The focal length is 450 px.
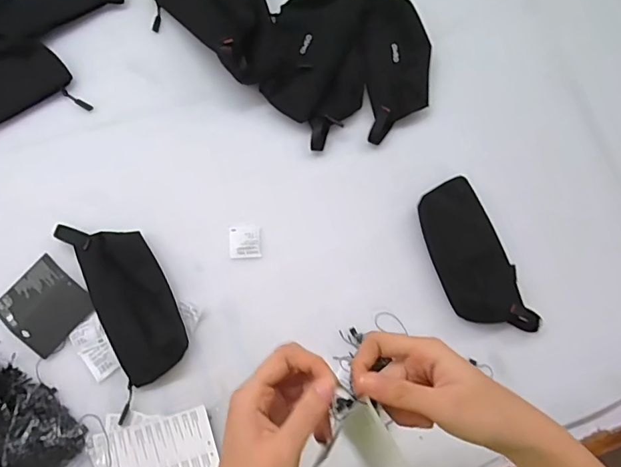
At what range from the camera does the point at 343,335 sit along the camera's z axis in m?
0.581

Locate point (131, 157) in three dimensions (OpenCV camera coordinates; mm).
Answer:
(-244, -104, 609)

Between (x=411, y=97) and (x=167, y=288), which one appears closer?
(x=167, y=288)

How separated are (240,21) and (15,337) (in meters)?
0.485

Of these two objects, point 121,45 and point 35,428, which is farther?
point 121,45

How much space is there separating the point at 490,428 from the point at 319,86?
1.492 feet

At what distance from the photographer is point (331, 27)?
1.984 feet

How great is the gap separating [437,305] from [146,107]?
0.478 meters

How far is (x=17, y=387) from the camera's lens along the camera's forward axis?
1.673ft

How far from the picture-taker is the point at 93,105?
0.613 metres

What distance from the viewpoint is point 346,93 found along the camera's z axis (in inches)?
24.08

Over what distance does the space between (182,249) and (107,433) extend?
9.13 inches

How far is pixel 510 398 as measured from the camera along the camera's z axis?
1.054 ft

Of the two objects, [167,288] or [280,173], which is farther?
[280,173]

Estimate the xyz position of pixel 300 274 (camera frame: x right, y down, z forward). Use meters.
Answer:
(-0.014, 0.053, 0.593)

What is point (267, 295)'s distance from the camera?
58.3 cm

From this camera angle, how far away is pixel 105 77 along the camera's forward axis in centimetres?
62.2

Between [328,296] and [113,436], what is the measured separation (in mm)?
303

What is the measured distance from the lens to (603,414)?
0.596 m

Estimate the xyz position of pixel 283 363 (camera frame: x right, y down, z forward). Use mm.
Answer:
(-19, 92, 321)

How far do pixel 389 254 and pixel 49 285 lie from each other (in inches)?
16.94
